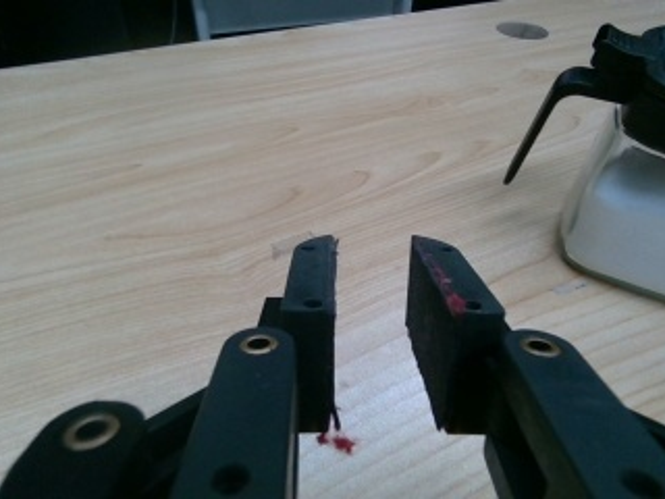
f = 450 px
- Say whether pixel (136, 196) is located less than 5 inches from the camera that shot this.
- No
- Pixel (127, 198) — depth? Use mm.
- Roughly 236 millimetres
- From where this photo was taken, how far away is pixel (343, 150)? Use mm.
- Roughly 274 millimetres
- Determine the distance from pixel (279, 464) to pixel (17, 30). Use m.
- Roughly 1.67 metres
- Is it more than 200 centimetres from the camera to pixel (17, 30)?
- No
